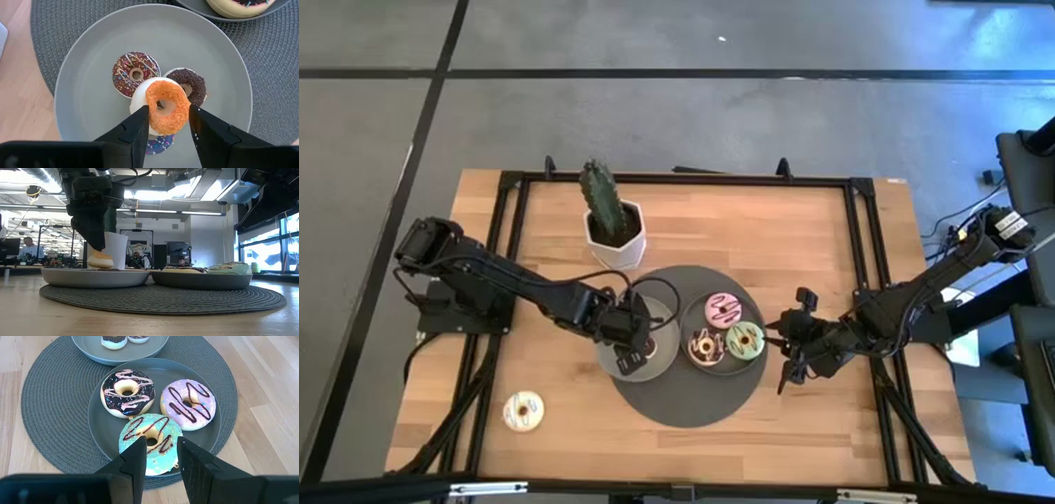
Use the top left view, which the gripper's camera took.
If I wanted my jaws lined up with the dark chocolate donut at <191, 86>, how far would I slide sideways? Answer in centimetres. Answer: right: 3.0
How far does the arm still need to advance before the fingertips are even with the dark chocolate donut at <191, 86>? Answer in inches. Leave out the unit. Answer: 1.7
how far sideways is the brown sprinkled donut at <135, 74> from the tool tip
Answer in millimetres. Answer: left: 25
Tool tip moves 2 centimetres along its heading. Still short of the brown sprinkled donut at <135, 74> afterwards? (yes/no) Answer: Yes
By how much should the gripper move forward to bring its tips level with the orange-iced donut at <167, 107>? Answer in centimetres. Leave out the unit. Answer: 0.7
